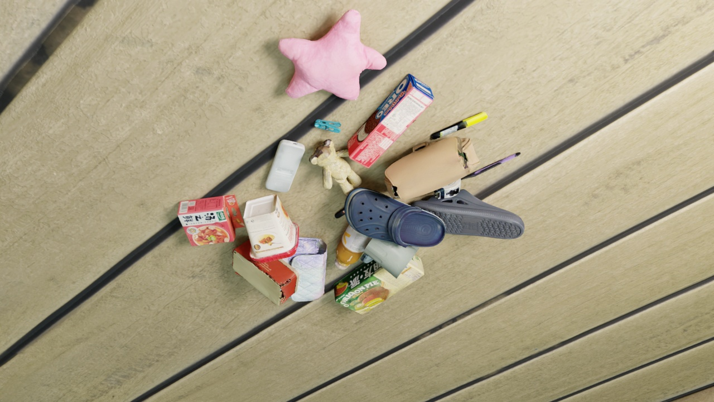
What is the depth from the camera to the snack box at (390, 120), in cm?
103.8
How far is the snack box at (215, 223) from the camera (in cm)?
118.5
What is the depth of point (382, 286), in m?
1.367
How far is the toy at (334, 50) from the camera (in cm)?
92.9
